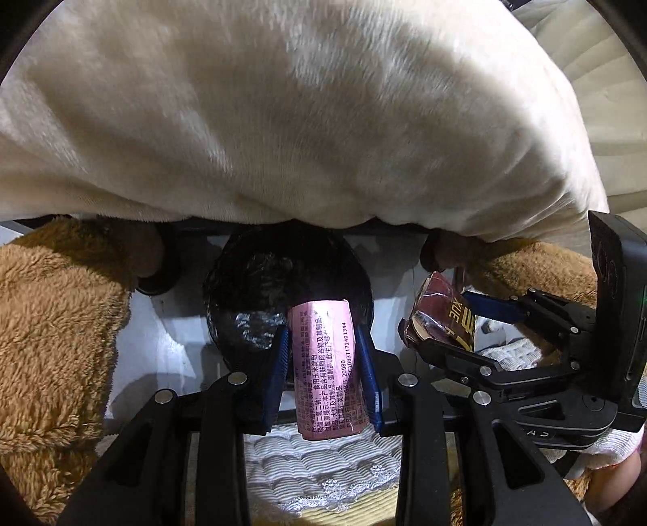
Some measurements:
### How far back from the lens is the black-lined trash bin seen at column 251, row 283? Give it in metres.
It's roughly 0.428m from the lens.

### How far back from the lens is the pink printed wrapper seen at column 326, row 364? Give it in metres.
It's roughly 0.098m from the lens.

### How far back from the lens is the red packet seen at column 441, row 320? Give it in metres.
It's roughly 0.147m from the lens.

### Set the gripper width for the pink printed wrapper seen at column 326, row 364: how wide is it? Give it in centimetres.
Just about 2.7cm.

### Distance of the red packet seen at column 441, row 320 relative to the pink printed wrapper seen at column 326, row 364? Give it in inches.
Roughly 3.5in in a straight line.

